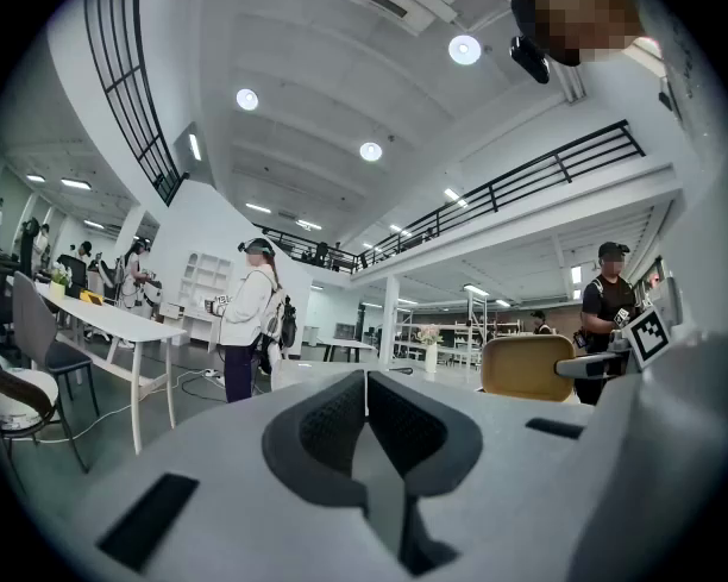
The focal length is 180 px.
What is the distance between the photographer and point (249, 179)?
5552 mm

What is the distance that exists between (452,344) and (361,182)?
7.745 m

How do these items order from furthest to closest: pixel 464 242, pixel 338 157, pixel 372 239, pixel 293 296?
pixel 372 239, pixel 338 157, pixel 293 296, pixel 464 242

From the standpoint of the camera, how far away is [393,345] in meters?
3.999

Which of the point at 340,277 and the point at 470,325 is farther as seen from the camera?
the point at 340,277

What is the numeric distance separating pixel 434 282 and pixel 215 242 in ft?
18.694

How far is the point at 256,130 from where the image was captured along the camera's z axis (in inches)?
145.35

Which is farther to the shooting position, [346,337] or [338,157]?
[346,337]

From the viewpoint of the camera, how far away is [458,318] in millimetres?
7343

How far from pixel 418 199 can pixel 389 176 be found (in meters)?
1.344

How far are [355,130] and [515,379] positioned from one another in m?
5.891

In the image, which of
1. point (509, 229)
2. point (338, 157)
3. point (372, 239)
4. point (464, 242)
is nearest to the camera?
point (509, 229)

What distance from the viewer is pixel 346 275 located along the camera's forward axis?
624.4 cm

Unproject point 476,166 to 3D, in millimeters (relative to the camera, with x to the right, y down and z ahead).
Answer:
(3262, -3578, 4026)

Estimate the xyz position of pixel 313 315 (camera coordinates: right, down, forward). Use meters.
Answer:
(-1.826, 0.912, 6.328)

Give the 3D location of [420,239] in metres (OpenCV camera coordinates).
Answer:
(1.399, -1.261, 4.225)

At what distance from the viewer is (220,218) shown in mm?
3169

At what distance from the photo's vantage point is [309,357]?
4228 mm

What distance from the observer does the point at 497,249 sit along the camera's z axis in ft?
8.200

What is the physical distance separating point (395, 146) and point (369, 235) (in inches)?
173.63

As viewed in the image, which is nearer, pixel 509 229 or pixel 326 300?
pixel 509 229

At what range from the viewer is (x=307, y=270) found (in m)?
5.535

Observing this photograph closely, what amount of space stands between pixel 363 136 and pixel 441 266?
4.203m
